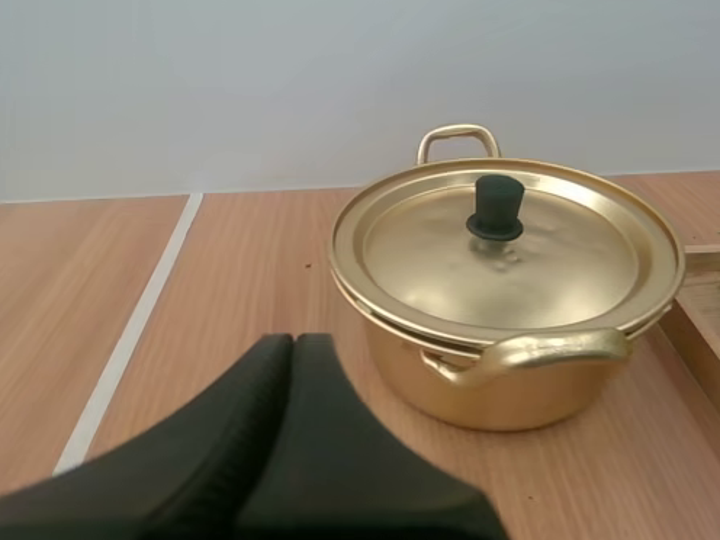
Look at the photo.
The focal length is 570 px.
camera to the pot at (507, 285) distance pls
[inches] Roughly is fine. Maybe 10 inches.
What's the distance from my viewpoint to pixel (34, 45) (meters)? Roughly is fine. About 0.43 meters.
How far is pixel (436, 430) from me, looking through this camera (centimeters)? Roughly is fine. Somewhere near 28 centimeters.
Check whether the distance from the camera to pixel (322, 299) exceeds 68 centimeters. nope
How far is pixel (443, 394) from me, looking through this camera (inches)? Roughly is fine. Roughly 10 inches.
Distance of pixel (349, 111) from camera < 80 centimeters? yep
